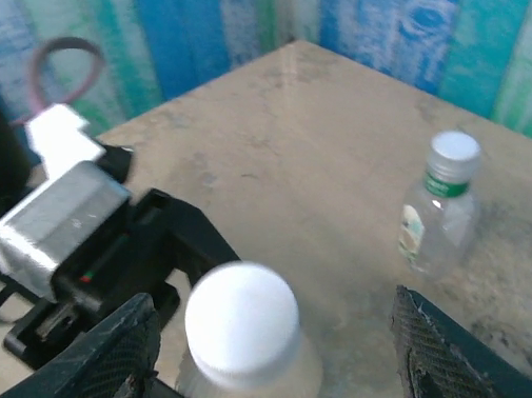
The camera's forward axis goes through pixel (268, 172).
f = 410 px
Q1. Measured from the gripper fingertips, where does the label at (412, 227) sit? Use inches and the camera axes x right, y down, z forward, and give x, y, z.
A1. (5.5, 0.9, 12.1)

